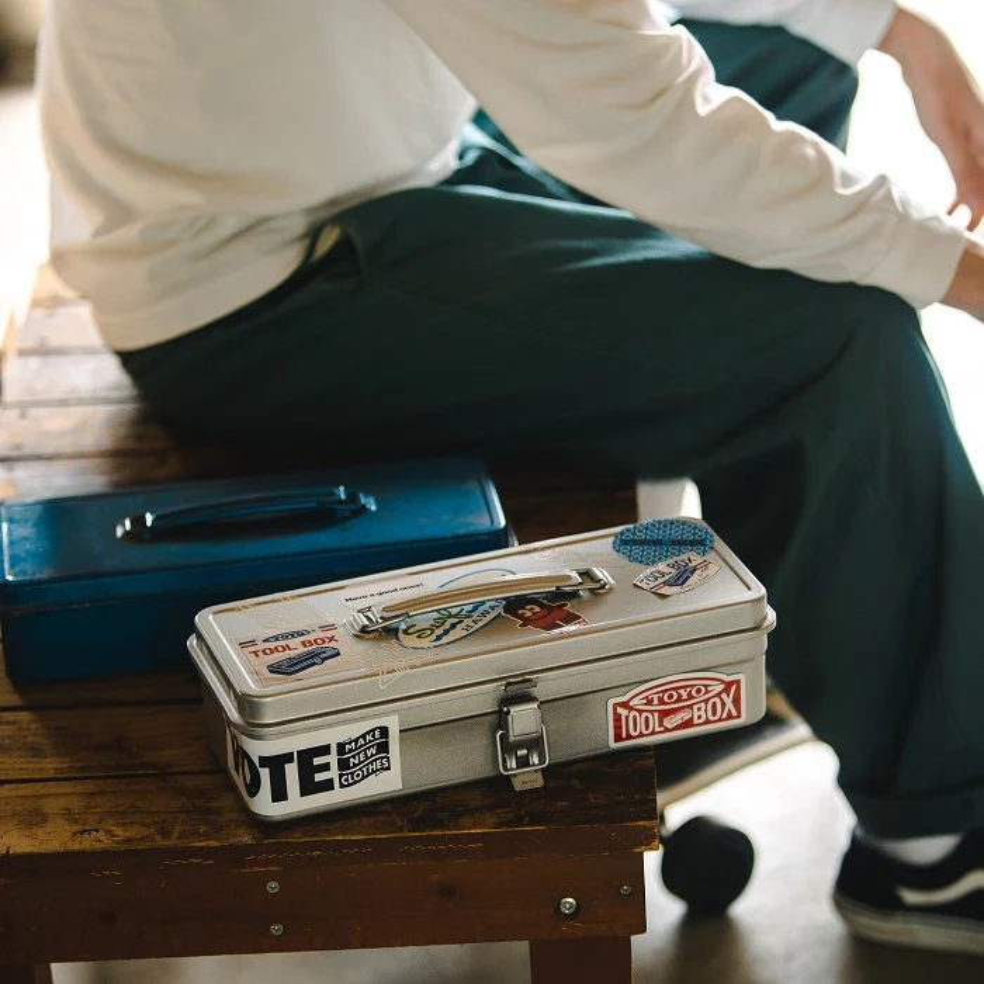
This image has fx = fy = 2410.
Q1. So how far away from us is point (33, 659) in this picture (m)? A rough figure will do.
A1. Close to 1.45 m.

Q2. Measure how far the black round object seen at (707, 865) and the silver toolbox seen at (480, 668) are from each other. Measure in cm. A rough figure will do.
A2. I'd say 40 cm.

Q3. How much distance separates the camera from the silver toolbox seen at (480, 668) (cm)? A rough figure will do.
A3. Somewhere near 132 cm.

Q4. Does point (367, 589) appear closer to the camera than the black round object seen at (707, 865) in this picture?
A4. Yes.

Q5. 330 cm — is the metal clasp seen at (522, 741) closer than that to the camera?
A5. Yes.

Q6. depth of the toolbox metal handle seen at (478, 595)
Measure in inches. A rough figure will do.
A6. Looks like 53 in.

